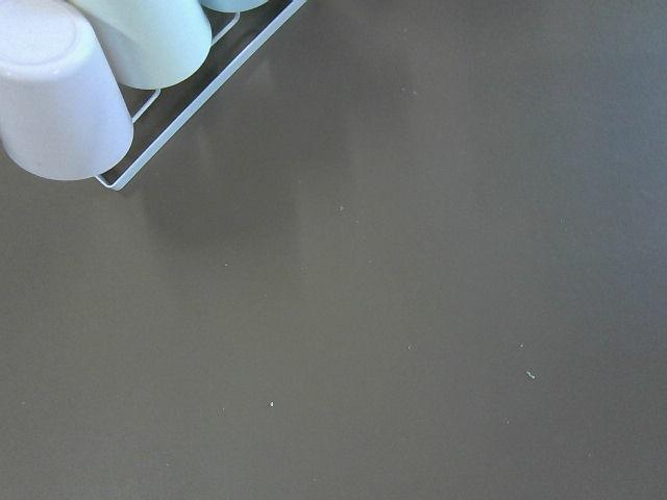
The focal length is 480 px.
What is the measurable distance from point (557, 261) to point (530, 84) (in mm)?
146

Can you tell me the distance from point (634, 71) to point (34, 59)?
0.427 metres

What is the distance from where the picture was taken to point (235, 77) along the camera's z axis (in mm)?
394

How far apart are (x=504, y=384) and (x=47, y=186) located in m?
0.401

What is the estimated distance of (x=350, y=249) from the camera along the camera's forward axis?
390mm

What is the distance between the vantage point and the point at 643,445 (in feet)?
1.265

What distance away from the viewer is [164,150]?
1.286ft

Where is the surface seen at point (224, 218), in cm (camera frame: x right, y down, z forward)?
(-8.8, -2.7, 39.0)

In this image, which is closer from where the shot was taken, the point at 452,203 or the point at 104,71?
the point at 104,71

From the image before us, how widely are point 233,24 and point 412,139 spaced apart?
171mm

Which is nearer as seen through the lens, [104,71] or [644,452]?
[104,71]

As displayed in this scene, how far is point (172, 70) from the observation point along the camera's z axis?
11.70 inches

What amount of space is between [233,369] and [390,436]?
0.136 m

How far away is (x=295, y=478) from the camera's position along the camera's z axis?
1.260 ft

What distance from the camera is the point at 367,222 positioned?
0.390 metres

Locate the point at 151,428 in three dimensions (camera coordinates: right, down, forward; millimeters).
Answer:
(-145, 141, 385)

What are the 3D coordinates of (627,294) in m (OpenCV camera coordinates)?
(0.237, 0.034, 0.389)

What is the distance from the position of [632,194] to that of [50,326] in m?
0.481

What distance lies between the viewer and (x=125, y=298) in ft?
1.272

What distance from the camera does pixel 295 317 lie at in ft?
1.272
